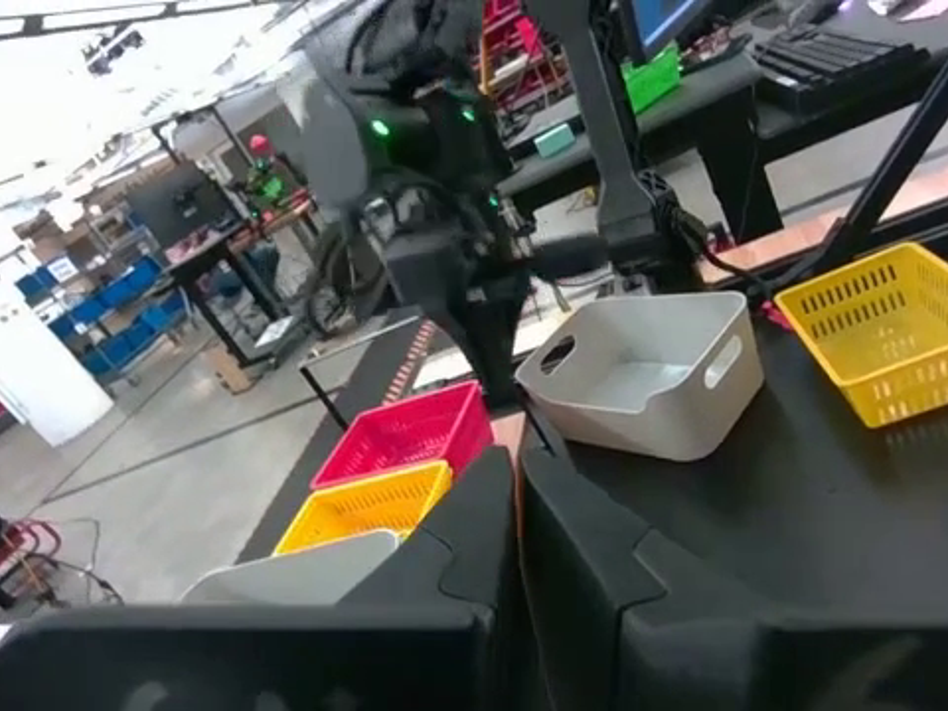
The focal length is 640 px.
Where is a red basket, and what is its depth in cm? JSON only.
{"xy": [425, 427], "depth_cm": 64.3}
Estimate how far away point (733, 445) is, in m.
0.52
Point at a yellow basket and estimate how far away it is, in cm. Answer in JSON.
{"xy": [905, 328], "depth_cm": 52.4}
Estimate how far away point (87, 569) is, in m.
3.12
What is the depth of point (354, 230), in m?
0.41
